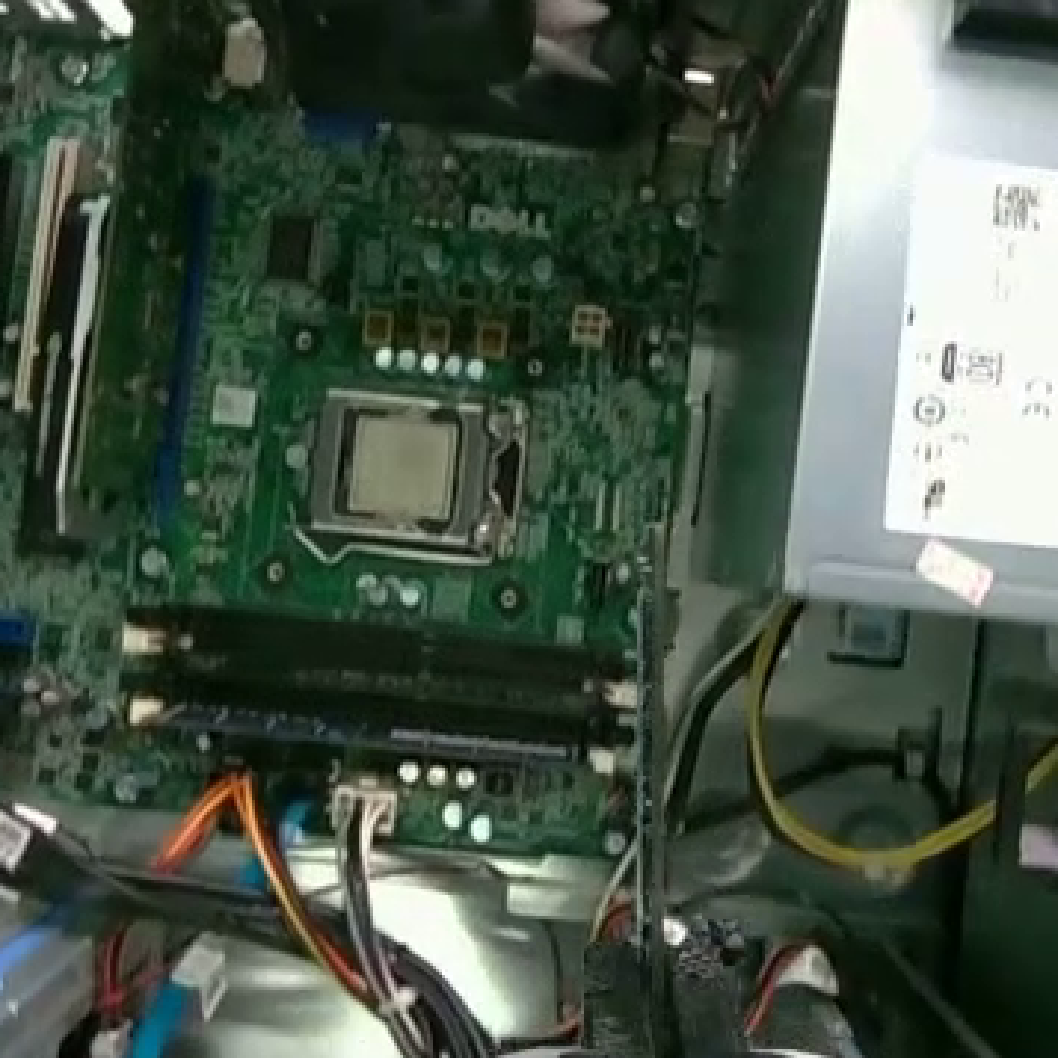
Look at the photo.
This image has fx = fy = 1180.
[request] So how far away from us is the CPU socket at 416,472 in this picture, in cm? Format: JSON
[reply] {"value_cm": 37.4}
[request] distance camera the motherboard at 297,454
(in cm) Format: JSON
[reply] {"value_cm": 37.4}
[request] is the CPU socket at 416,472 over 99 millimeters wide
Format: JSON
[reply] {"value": false}
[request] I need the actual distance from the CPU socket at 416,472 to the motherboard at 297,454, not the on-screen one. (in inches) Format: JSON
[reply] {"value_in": 1.5}
